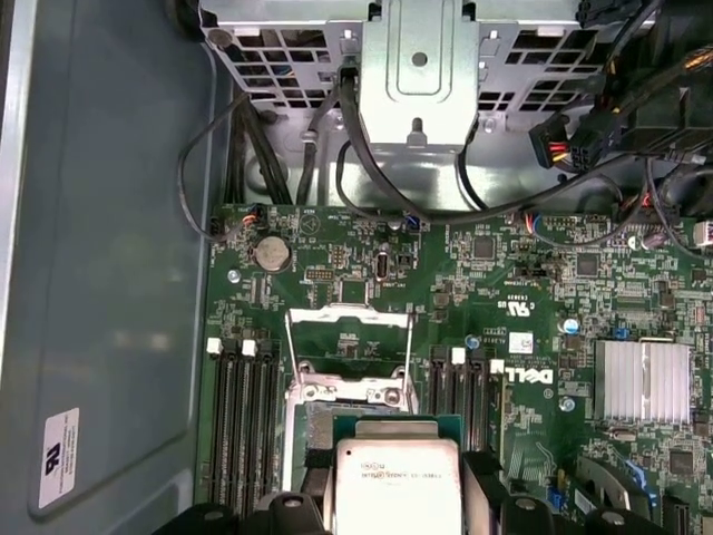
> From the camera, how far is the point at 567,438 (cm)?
about 24.4cm
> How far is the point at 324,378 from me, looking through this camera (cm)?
about 24.9cm
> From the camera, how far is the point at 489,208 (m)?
about 0.249m
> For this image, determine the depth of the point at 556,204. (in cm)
about 26.2cm
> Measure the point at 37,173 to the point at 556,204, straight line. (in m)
about 0.252m
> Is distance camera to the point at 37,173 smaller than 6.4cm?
no
